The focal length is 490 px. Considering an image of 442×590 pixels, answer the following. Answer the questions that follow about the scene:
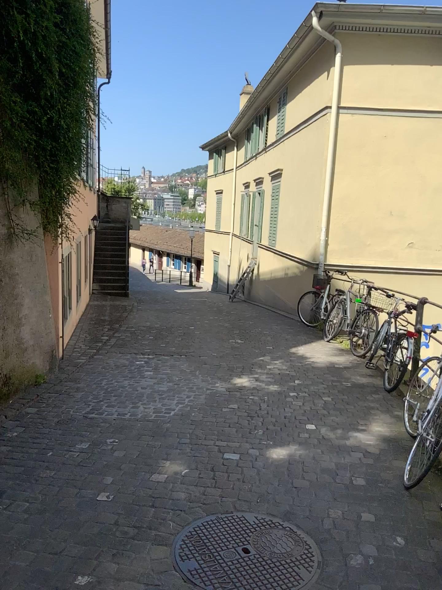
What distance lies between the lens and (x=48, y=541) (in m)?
2.37

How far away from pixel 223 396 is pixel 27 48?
366 cm

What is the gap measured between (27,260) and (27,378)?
3.78 feet

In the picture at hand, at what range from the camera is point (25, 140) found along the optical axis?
14.9 ft

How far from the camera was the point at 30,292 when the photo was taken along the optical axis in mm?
4910

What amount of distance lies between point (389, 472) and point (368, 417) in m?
1.07

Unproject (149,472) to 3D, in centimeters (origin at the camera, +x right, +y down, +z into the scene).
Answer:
(-46, 115, 314)

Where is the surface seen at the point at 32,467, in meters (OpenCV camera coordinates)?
(-1.22, 1.13, 3.16)

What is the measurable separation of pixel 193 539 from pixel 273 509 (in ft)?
1.75

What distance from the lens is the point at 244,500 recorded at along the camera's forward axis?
2.83 metres

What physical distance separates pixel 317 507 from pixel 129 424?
1.77 m

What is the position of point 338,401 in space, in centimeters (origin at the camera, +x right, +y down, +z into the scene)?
(113, 104, 475)

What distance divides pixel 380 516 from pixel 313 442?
40.4 inches

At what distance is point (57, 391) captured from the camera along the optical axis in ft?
15.6

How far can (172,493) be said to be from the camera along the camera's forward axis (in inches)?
113

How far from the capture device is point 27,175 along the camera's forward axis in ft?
14.8

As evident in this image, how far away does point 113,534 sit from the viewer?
2.45m

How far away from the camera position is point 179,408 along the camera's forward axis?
443cm
